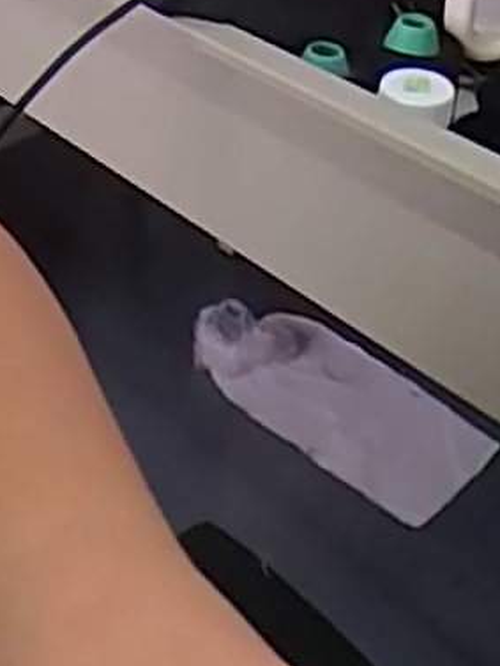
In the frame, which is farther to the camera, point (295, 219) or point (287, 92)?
point (295, 219)

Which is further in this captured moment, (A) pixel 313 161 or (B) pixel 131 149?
(B) pixel 131 149

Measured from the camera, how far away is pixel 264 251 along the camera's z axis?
700 mm

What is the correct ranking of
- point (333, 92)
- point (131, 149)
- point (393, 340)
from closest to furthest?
point (333, 92)
point (393, 340)
point (131, 149)

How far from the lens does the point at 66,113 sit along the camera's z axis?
2.520 ft

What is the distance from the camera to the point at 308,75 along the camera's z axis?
59.4 centimetres

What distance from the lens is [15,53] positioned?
774 mm

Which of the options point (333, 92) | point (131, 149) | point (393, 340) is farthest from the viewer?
point (131, 149)

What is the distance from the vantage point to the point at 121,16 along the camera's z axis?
64.3 centimetres

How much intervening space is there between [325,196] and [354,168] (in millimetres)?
36

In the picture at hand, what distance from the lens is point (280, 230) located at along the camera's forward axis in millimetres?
683

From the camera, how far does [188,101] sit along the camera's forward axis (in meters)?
0.682

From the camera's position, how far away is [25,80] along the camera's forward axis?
2.557 feet

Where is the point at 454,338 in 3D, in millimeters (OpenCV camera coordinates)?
(108, 2, 623)

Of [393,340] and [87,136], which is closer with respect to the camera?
[393,340]

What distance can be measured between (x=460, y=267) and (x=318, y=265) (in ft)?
0.330

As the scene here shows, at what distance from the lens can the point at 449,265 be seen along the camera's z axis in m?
0.601

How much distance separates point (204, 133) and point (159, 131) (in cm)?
4.1

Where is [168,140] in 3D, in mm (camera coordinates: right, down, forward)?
(-51, -122, 715)

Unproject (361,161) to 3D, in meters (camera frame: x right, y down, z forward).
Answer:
(0.058, -0.090, 0.602)

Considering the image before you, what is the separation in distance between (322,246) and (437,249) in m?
0.083

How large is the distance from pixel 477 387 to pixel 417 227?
9.1 centimetres

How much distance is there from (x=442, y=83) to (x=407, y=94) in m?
0.022
